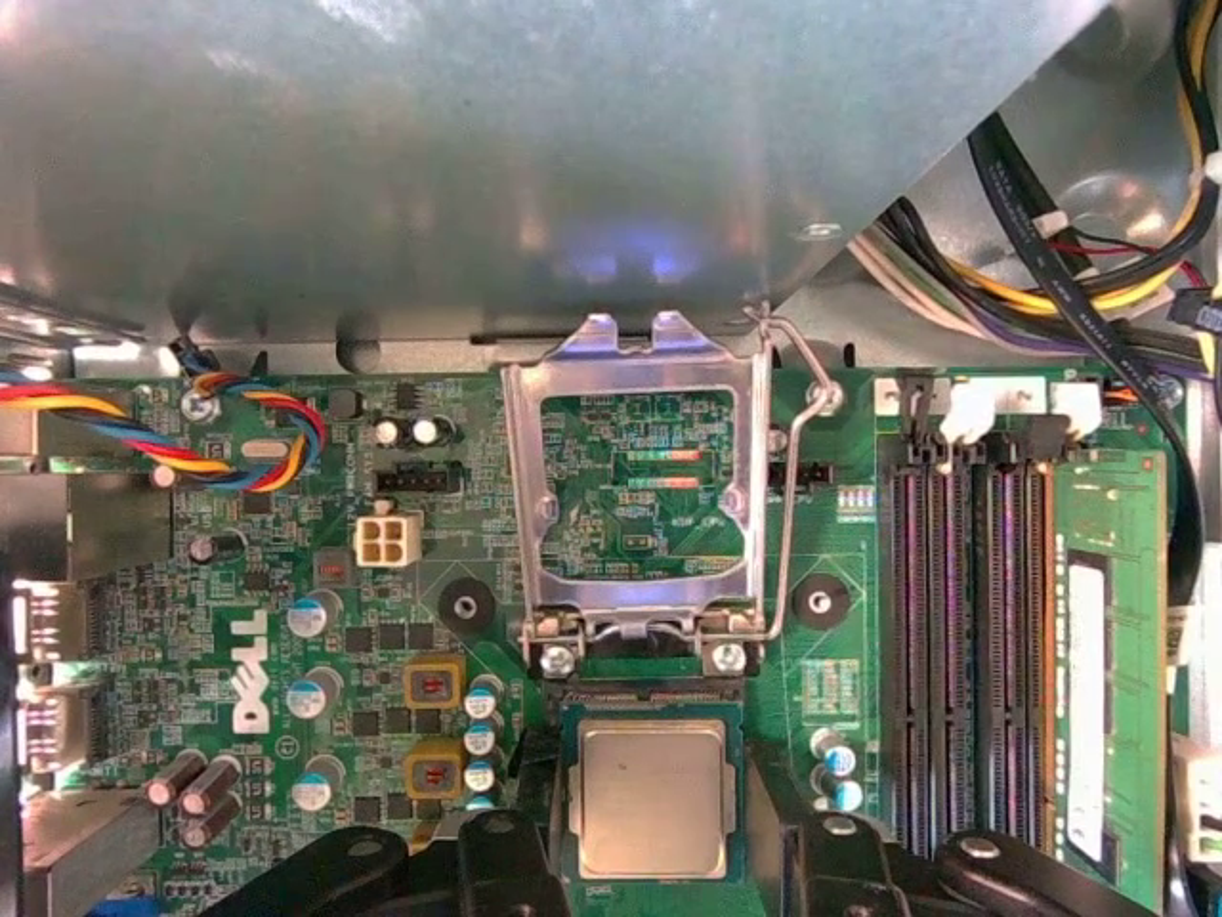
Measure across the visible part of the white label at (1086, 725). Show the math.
Physical span ≈ 5.4 cm
Edge pixels: (1086, 566), (1086, 853)
Span in the image = 853 − 566 = 287 px
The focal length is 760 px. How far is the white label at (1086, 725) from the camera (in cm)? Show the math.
Depth = focal length × physical span / span in the image = 760 × 5.4 / 287 = 14.3 cm
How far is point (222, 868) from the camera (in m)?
0.16
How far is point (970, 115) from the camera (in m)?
0.06
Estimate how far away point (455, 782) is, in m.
0.15
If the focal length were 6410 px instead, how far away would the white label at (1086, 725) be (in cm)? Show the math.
Depth = focal length × physical span / span in the image = 6410 × 5.4 / 287 = 120.6 cm
